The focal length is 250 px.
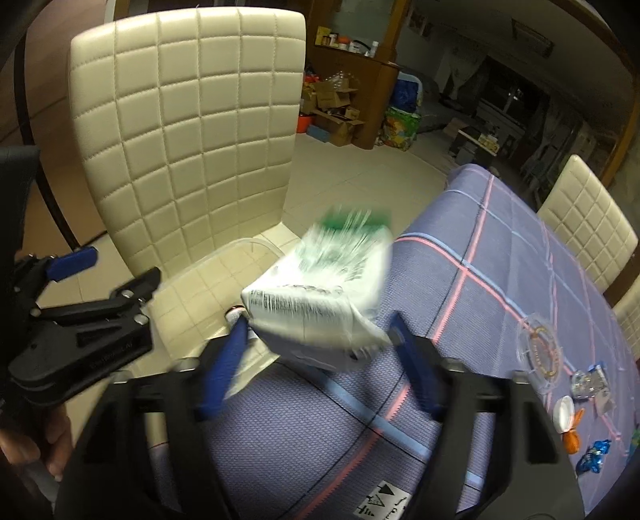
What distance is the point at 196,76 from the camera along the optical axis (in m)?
0.248

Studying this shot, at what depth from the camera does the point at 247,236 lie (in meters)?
0.574

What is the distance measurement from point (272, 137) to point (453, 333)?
0.424m

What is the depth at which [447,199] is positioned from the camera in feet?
0.989

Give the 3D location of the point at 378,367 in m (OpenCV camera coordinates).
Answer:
(0.036, 0.067, 0.136)

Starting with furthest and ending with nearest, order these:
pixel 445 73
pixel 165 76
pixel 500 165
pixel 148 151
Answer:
pixel 445 73 → pixel 500 165 → pixel 148 151 → pixel 165 76

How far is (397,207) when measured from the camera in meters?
1.628

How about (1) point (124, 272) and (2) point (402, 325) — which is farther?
(1) point (124, 272)

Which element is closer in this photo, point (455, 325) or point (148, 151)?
point (455, 325)

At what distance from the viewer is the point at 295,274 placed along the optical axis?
10.9 cm

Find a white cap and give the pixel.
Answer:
(564, 414)

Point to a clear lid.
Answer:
(540, 352)

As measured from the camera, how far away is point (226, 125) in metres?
0.340

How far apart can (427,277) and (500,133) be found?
6220 mm

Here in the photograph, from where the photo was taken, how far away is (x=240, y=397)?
12.2 centimetres

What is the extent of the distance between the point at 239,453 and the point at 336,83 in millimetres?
2273

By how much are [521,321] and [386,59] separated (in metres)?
2.197

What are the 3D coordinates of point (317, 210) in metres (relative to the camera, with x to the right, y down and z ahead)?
(-0.011, -0.271, 1.433)

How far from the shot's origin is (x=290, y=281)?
106 millimetres
